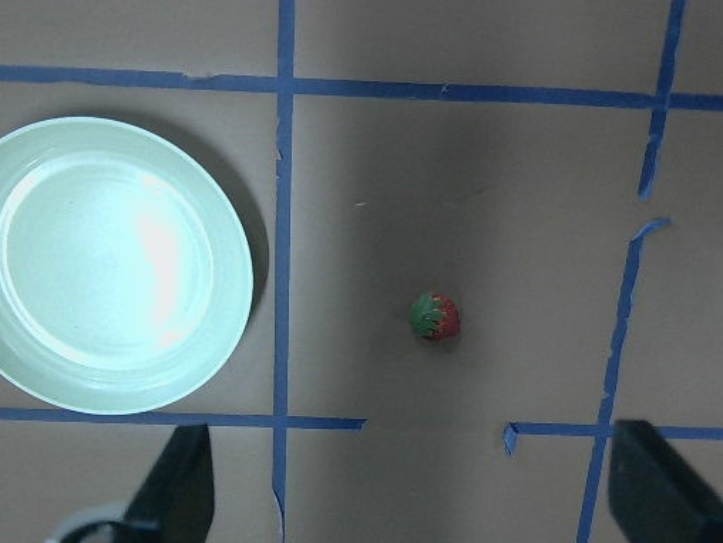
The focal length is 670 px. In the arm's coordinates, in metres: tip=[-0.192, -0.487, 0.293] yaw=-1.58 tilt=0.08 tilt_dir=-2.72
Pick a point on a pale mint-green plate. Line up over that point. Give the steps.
Pale mint-green plate: pixel (96, 260)
Where the gripper would land: (373, 214)
Gap right in the image ≈ -0.185 m
Gap up in the image ≈ -0.025 m
Image right, in the arm's axes = (cos(yaw), sin(yaw)) = (cos(-1.58), sin(-1.58)) = (-0.009, -1.000)
Image up, in the arm's axes = (-sin(yaw), cos(yaw)) = (1.000, -0.009)
Move = gap right * image right + gap up * image up = -0.185 * (-0.009, -1.000) + (-0.025) * (1.000, -0.009) = (-0.023, 0.185) m
New position = tip + move = (-0.192, -0.487) + (-0.023, 0.185) = (-0.215, -0.302) m
Length of the move = sqrt((-0.023)^2 + 0.185^2) = 0.186 m
Lined up already (within 0.02 m)? 0.186 >= 0.02, so no
